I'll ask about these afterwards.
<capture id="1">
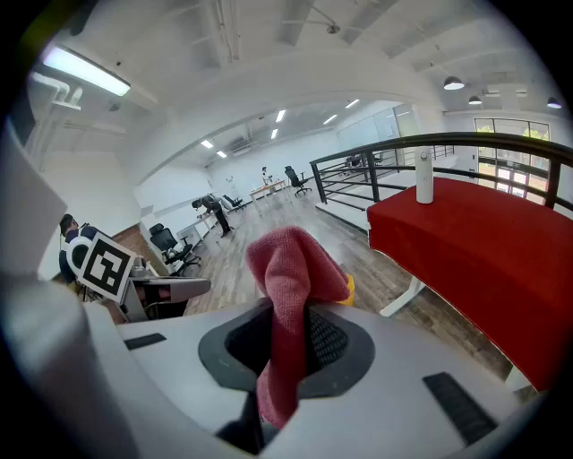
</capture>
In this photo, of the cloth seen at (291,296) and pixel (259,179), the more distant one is pixel (259,179).
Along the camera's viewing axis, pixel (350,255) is 1.4m out.
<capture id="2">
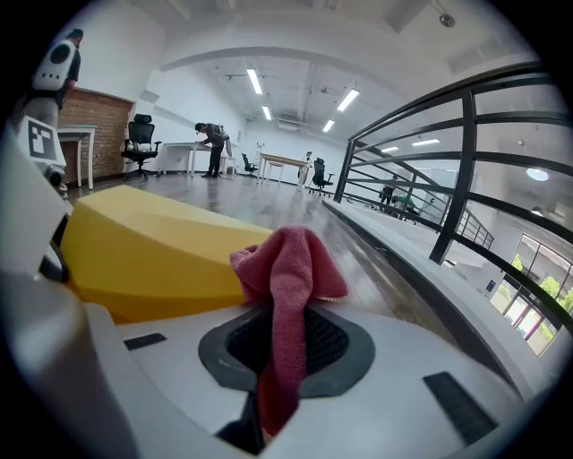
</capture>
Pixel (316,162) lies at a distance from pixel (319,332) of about 4.5m.
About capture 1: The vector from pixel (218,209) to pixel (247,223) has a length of 1.0m.
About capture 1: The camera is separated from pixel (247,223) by 4.0m.
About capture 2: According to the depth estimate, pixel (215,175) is 2.9m from the camera.
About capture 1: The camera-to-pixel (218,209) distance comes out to 3.5m.
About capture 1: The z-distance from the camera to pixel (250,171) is 5.8m.
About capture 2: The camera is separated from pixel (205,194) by 1.1m.
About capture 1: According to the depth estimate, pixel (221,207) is 3.6m from the camera.
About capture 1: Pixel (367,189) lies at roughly 2.9m from the camera.
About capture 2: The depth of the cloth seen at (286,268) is 0.1m.
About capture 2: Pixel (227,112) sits 3.8m from the camera.
